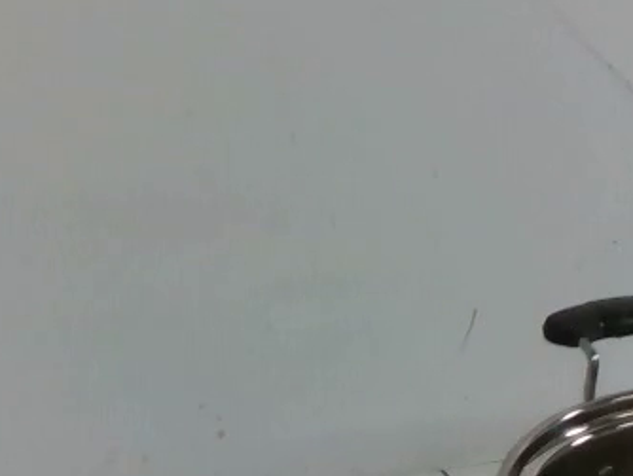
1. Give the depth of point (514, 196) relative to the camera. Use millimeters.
600 millimeters
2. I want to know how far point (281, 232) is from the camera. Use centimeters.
55.6 centimeters
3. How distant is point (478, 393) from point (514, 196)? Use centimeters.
11.2 centimeters
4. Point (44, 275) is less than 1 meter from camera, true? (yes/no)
Yes
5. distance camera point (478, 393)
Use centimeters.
63.0 centimeters
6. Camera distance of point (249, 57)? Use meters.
0.524 meters
